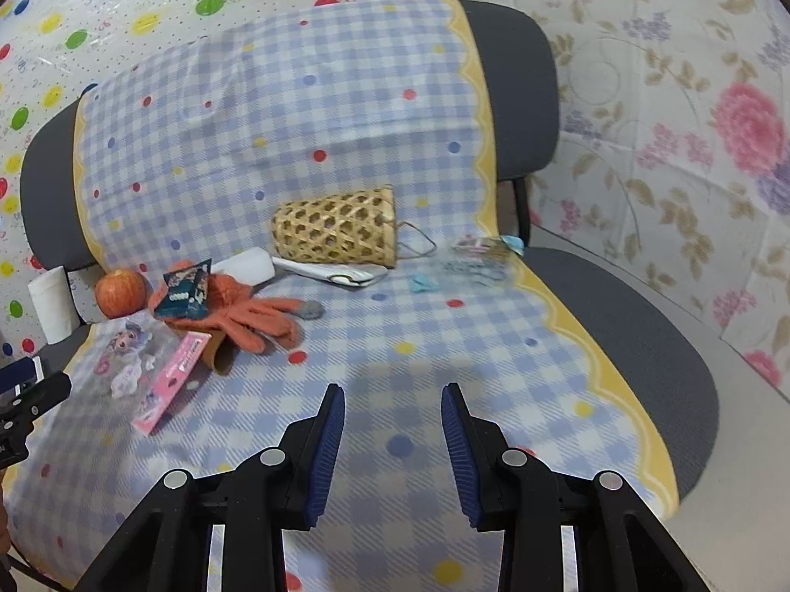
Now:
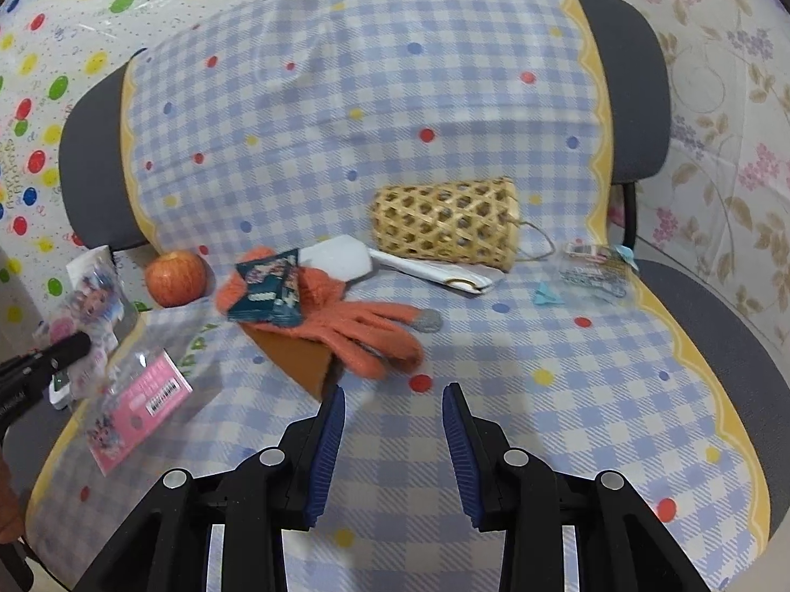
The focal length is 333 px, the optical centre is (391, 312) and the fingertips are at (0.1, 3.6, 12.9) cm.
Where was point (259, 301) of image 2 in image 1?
[177, 300]
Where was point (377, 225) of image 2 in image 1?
[276, 235]
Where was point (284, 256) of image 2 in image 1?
[200, 265]
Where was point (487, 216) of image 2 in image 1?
[365, 220]
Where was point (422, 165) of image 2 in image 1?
[317, 182]
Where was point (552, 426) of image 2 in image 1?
[406, 386]
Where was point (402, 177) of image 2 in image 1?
[301, 193]
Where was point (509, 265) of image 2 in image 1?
[392, 262]
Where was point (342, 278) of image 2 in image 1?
[249, 283]
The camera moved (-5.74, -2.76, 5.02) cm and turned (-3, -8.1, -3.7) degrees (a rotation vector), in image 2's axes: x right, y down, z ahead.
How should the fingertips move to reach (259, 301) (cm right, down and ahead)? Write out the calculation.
In image 1: (177, 300)
Lens distortion: too large to triangulate
Depth ≈ 22.4 cm
Right of the camera ≈ -9.4 cm
Down from the camera ≈ -0.8 cm
Offset = (right, down, depth) - fingertips = (-9.4, -0.8, 22.4) - (0.1, 3.6, 12.9) = (-9.5, -4.4, 9.5) cm
Would closing now pinch that exact spot? no
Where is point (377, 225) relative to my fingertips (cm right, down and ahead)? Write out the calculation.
In image 1: (276, 235)
Lens distortion: too large to triangulate
Depth ≈ 30.3 cm
Right of the camera ≈ -1.3 cm
Down from the camera ≈ -8.1 cm
Offset = (right, down, depth) - fingertips = (-1.3, -8.1, 30.3) - (0.1, 3.6, 12.9) = (-1.4, -11.7, 17.4) cm
Would closing now pinch that exact spot? no
